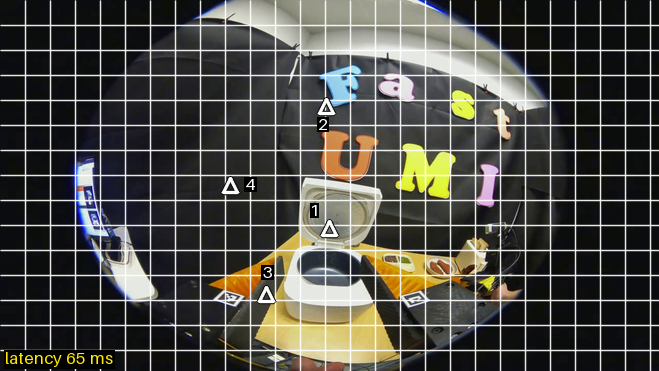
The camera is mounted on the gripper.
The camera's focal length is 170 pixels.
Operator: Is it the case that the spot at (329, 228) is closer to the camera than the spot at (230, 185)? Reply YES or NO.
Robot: YES.
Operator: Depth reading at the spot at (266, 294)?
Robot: 89 mm.
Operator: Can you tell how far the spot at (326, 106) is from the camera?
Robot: 855 mm.
